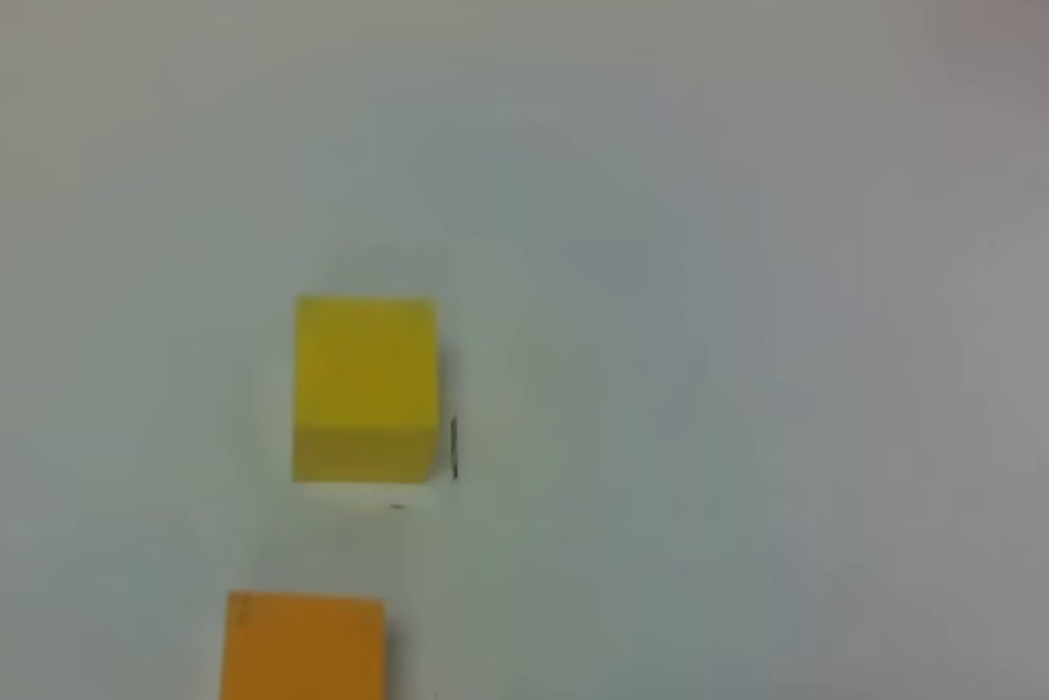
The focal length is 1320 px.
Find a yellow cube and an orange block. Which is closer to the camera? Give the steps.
Yellow cube: at (367, 352), depth ≈ 36.1 cm
Orange block: at (304, 655), depth ≈ 32.4 cm
Comparison: 32.4 < 36.1
Closer: orange block
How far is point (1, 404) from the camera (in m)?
0.388
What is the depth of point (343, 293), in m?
0.415
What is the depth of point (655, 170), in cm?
44.6
